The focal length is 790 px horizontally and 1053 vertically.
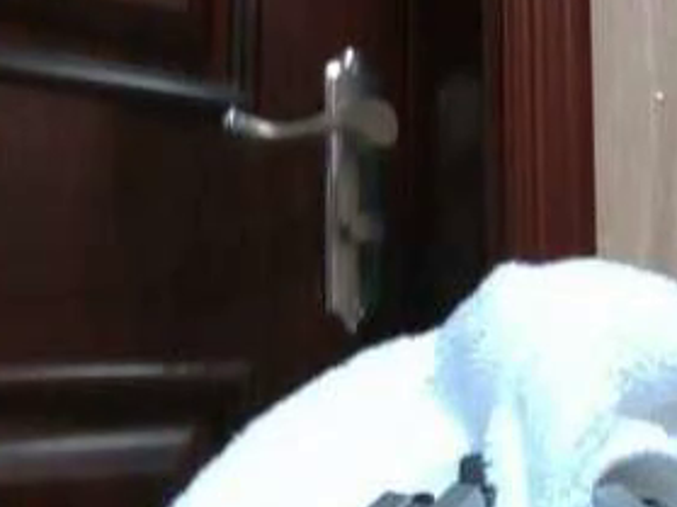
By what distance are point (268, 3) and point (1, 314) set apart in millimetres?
219

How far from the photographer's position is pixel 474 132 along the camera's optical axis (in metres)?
0.558

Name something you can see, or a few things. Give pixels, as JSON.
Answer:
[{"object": "towel", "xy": [547, 428]}]

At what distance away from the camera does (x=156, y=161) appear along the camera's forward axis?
20.65 inches

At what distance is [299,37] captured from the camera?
1.855 feet

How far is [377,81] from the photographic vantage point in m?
0.583

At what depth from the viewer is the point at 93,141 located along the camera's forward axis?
1.678 ft

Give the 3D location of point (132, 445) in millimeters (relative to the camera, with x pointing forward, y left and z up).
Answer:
(510, 121, -86)

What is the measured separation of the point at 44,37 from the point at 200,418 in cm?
19.6

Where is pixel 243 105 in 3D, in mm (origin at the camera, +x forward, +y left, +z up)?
(547, 61, 75)

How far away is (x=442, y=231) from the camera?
1.910 ft

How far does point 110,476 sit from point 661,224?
39.6cm

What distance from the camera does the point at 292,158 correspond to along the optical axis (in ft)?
1.829

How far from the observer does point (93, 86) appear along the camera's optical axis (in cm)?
51.4

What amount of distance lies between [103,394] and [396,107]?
9.66 inches
